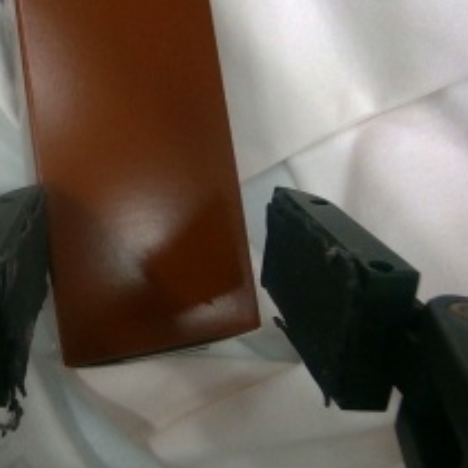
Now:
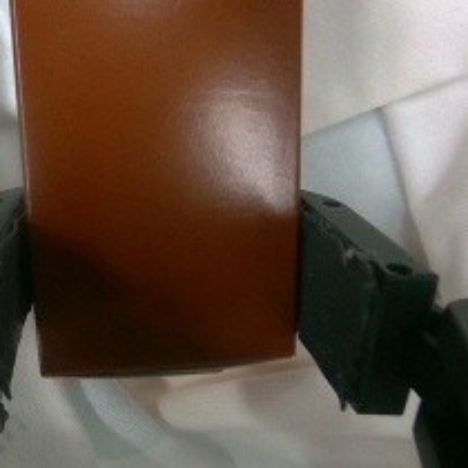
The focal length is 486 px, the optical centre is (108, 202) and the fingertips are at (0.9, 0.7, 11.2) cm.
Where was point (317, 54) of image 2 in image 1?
[232, 125]
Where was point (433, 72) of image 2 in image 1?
[316, 130]
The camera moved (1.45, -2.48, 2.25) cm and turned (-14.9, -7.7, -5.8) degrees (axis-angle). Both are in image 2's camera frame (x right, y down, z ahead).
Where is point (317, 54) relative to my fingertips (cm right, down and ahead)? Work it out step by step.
Match in image 1: (232, 125)
Lens distortion: small
Without the rotation = (232, 125) rotated by (14.9, 7.7, 5.8) degrees = (333, -2)
Parallax in y = -2 - 54 = -56 px
Pixels from centre = -2 - 202 = -204 px
Depth = (focal length × move down - pixels from centre × move ahead) / parallax = (486 × (-2.48) - (-204) × 2.25) / (-56) = (-1205.28 - (-459)) / (-56) = -746.28 / (-56) = 13.3 cm
Right of the camera = (x - centre x) × depth / focal length = (317 - 108) × 13.3 / 486 = 5.7 cm
Down from the camera = (y - centre y) × depth / focal length = (54 - 202) × 13.3 / 486 = -4.1 cm
Offset = (right, down, depth) - fingertips = (5.7, -4.1, 13.3) - (0.9, 0.7, 11.2) = (4.8, -4.8, 2.1) cm
Between the fingers? no
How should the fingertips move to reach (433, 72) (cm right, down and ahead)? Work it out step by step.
Match in image 1: (316, 130)
Lens distortion: small
Without the rotation = (316, 130) rotated by (14.9, 7.7, 5.8) degrees = (433, 11)
Parallax in y = 11 - 72 = -61 px
Pixels from centre = 11 - 202 = -191 px
Depth = (focal length × move down - pixels from centre × move ahead) / parallax = (486 × (-2.48) - (-191) × 2.25) / (-61) = (-1205.28 - (-429.75)) / (-61) = -775.53 / (-61) = 12.7 cm
Right of the camera ≈ 8.6 cm
Down from the camera ≈ -3.5 cm
Offset = (right, down, depth) - fingertips = (8.6, -3.5, 12.7) - (0.9, 0.7, 11.2) = (7.7, -4.2, 1.5) cm
Between the fingers? no
